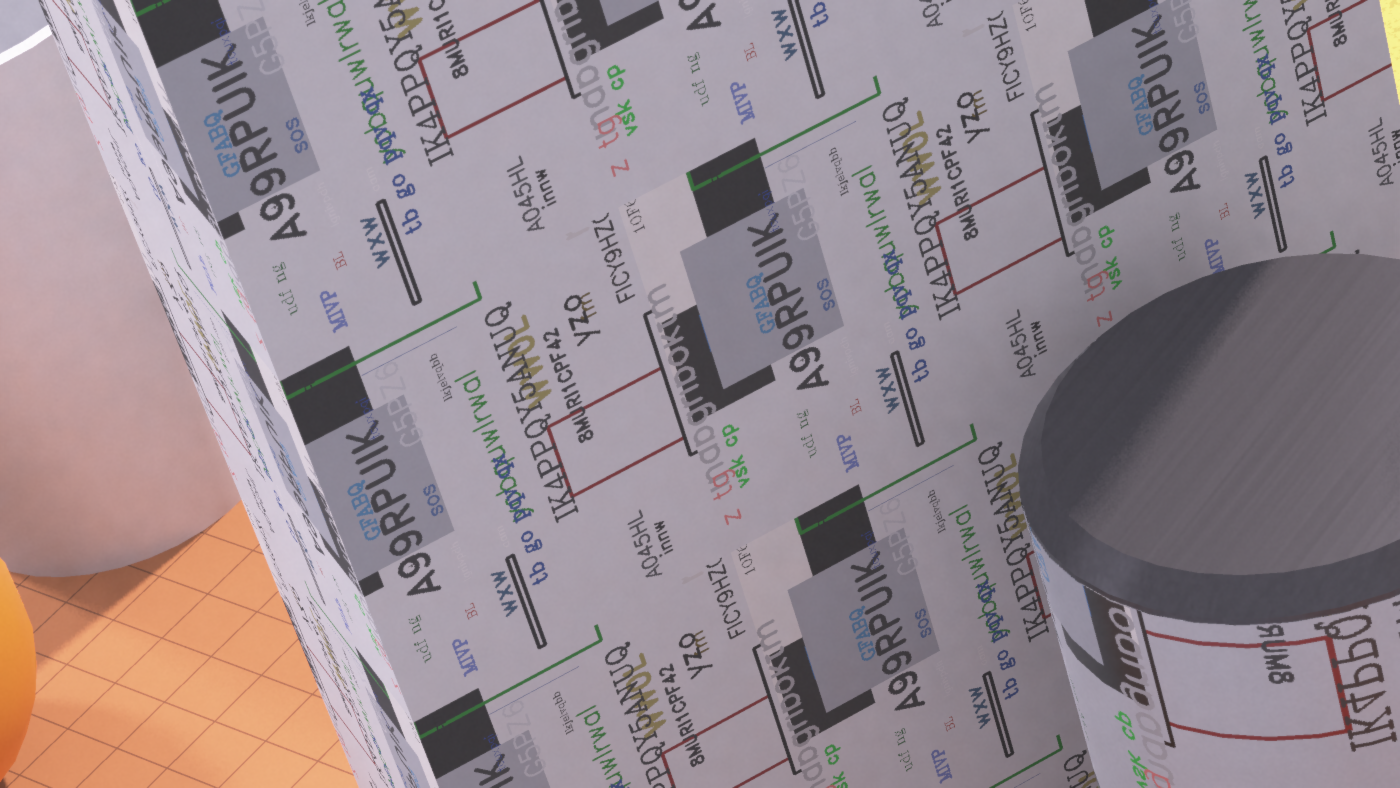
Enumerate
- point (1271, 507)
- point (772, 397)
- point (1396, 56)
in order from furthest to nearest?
1. point (1396, 56)
2. point (772, 397)
3. point (1271, 507)

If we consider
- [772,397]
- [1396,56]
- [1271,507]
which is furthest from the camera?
[1396,56]

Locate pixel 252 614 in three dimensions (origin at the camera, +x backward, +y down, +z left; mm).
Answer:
(-818, 39, 79)

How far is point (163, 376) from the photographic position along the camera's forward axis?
817 mm

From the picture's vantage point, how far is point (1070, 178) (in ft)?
2.124

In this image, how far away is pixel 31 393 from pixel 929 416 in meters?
0.212

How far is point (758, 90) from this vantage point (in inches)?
24.25

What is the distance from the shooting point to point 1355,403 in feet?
2.015

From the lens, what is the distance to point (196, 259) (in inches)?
24.34

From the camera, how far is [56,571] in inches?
33.06

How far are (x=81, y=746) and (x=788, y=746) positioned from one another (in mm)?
175

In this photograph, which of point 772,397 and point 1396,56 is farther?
point 1396,56

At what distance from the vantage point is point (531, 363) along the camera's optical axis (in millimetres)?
620

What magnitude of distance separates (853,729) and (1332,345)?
0.326ft

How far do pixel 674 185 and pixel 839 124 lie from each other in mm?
25

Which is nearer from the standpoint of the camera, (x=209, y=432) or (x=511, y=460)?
(x=511, y=460)

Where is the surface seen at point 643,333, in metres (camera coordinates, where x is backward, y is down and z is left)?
(-0.626, -0.008, 0.008)

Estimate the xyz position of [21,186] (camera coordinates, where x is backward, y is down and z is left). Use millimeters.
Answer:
(-777, -35, 114)

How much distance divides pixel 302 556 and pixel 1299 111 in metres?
0.156

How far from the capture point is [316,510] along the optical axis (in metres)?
0.628

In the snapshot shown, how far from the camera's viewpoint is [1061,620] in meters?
0.624

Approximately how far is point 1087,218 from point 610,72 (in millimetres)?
84

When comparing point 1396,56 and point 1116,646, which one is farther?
point 1396,56
